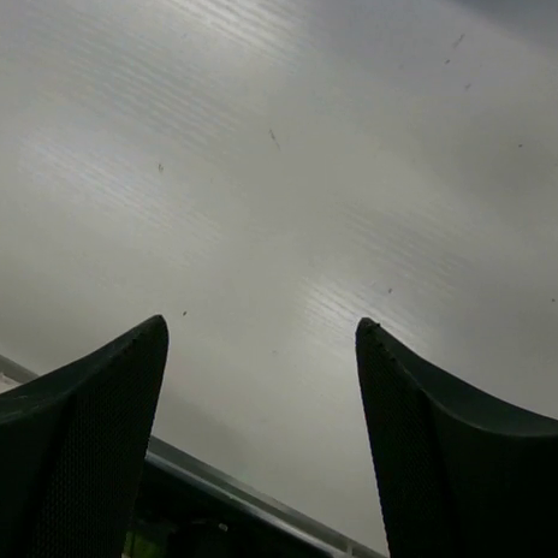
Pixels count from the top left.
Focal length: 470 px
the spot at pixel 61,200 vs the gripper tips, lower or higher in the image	higher
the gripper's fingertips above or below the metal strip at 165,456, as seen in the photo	above
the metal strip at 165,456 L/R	left
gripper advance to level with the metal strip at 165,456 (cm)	4
